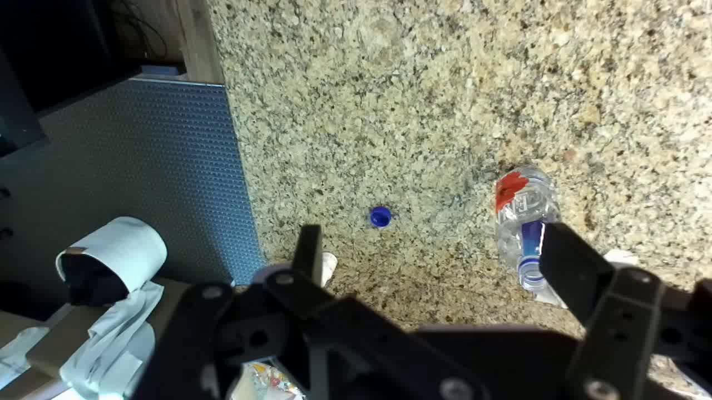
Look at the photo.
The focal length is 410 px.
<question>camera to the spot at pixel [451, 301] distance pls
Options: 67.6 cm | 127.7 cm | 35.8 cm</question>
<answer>67.6 cm</answer>
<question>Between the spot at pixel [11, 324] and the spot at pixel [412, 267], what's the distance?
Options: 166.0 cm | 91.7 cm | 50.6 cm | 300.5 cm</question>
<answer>300.5 cm</answer>
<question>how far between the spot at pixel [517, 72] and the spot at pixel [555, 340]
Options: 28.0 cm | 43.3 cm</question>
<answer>43.3 cm</answer>
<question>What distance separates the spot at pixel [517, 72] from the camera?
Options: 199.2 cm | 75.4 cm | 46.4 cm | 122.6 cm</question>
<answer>46.4 cm</answer>
